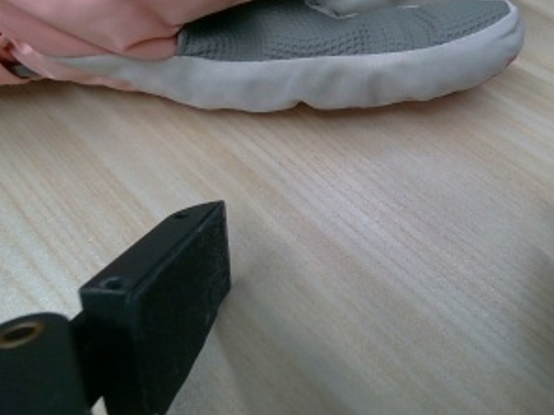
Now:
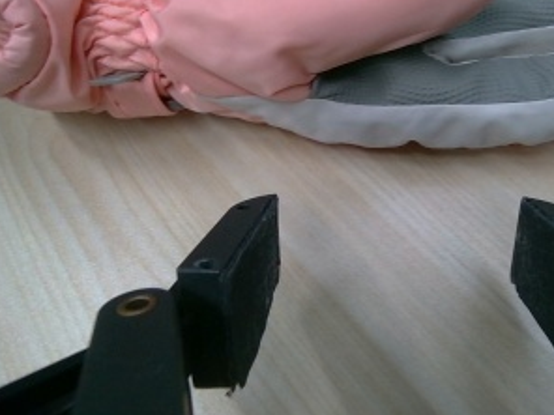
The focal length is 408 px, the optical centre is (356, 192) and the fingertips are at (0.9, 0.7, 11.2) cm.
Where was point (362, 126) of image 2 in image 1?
[239, 85]
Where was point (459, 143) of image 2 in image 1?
[348, 100]
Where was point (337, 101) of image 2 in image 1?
[209, 59]
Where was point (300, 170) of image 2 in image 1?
[182, 142]
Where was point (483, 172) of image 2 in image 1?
[381, 134]
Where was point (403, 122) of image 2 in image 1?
[283, 79]
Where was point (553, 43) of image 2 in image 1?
out of view
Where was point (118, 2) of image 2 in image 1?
out of view
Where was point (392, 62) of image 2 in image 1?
[268, 14]
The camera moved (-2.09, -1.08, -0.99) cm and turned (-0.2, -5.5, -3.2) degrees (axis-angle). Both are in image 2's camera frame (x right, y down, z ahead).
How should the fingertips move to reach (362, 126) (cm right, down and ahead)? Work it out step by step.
Match in image 1: (239, 85)
Lens distortion: small
With the camera's turn undone = (239, 85) rotated by (0.2, 5.5, 3.2) degrees = (286, 81)
Shift in x = 286 - 362 = -76 px
Pixels from centre = 286 - 356 = -70 px
Depth = (focal length * move right - pixels from centre * move ahead) / shift = (408 * (-2.09) - (-70) * (-0.99)) / (-76) = (-852.72 - 69.3) / (-76) = -922.02 / (-76) = 12.1 cm
Right of the camera = (x - centre x) * depth / focal length = (362 - 356) * 12.1 / 408 = 0.2 cm
Down from the camera = (y - centre y) * depth / focal length = (126 - 192) * 12.1 / 408 = -2.0 cm
Offset = (right, down, depth) - fingertips = (0.2, -2.0, 12.1) - (0.9, 0.7, 11.2) = (-0.7, -2.7, 0.9) cm
Between the fingers? no
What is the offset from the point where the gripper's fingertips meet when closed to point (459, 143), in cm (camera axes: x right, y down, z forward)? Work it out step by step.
Match in image 1: (348, 100)
Lens distortion: small
With the camera's turn undone = (348, 100) rotated by (0.2, 5.5, 3.2) degrees = (392, 99)
Shift in x = 392 - 459 = -67 px
Pixels from centre = 392 - 356 = 36 px
Depth = (focal length * move right - pixels from centre * move ahead) / shift = (408 * (-2.09) - 36 * (-0.99)) / (-67) = (-852.72 - (-35.64)) / (-67) = -817.08 / (-67) = 12.2 cm
Right of the camera = (x - centre x) * depth / focal length = (459 - 356) * 12.2 / 408 = 3.1 cm
Down from the camera = (y - centre y) * depth / focal length = (143 - 192) * 12.2 / 408 = -1.5 cm
Offset = (right, down, depth) - fingertips = (3.1, -1.5, 12.2) - (0.9, 0.7, 11.2) = (2.2, -2.2, 1.0) cm
Between the fingers? no
